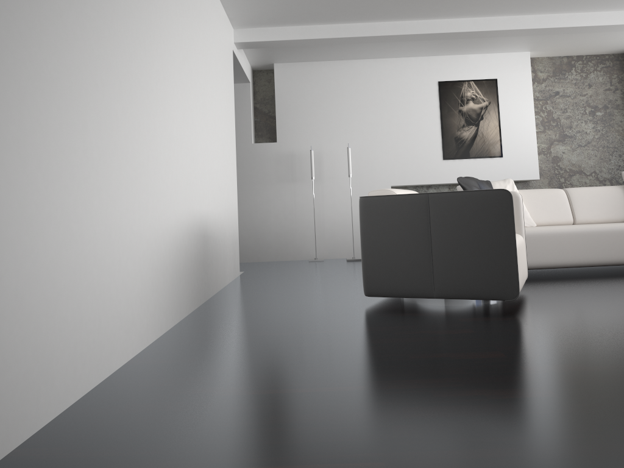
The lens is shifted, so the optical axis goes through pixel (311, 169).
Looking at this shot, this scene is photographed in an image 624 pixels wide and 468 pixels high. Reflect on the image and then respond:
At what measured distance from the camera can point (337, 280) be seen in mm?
4498

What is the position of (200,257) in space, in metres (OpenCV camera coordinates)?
(-0.74, 0.59, 3.58)

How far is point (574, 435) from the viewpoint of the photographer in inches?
51.6

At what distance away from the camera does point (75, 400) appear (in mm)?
1713

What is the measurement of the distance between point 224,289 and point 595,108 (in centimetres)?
550

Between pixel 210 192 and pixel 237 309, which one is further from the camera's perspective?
pixel 210 192

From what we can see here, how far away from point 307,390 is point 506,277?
162 cm

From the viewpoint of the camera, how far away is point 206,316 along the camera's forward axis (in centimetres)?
311

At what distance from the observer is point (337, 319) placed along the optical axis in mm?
2870

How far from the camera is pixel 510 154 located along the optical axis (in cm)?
672

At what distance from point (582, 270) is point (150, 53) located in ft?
12.5

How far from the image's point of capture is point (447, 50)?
663 cm

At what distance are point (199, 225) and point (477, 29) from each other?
11.8 feet

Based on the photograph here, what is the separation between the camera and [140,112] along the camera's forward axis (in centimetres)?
248

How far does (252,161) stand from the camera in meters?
6.76

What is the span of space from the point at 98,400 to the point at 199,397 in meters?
0.33

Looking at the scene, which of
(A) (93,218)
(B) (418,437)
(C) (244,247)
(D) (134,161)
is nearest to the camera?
(B) (418,437)

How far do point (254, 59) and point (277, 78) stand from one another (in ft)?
1.30

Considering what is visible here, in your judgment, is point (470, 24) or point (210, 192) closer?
point (210, 192)

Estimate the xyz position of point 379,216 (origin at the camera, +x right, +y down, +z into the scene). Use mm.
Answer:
(411, 285, 3249)

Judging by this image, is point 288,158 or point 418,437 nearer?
point 418,437

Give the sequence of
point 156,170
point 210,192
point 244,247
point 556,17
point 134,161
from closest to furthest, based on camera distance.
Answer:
point 134,161 → point 156,170 → point 210,192 → point 556,17 → point 244,247

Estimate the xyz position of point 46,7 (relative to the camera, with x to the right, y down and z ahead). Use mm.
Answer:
(-811, -497, 1640)
